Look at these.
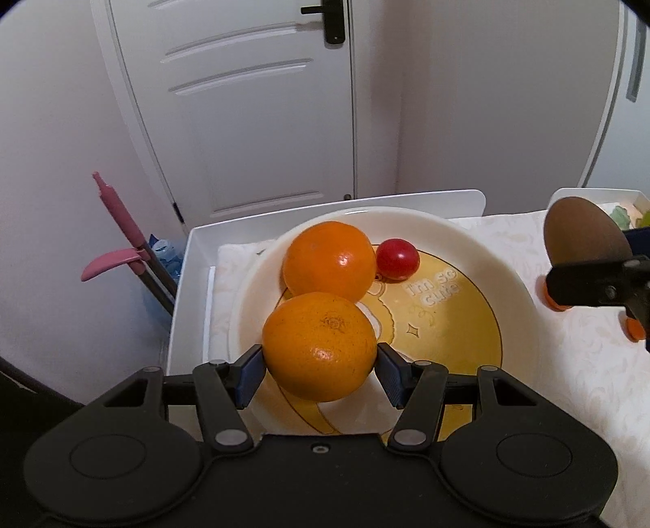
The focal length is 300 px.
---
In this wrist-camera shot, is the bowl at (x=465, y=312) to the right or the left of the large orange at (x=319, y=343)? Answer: Right
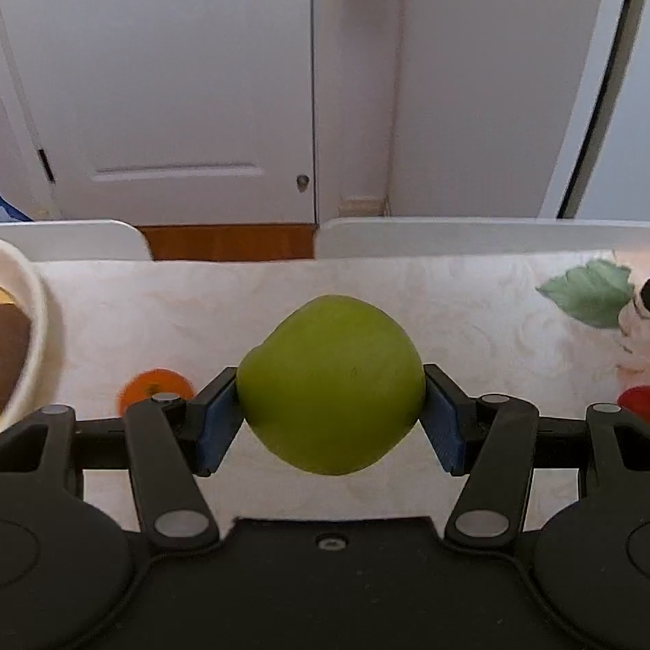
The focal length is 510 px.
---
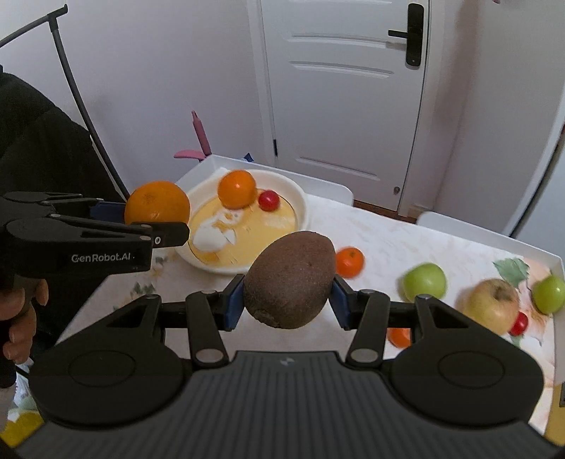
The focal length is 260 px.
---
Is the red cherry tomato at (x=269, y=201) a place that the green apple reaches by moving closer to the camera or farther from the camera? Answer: Farther
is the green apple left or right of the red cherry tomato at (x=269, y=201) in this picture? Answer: Right
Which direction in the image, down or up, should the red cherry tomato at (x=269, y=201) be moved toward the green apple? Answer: Down
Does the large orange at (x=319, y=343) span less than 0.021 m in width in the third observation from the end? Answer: No
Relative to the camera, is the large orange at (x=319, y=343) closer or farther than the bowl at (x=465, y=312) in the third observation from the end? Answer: Closer
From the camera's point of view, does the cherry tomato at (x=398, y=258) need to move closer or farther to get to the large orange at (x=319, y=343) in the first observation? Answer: Closer
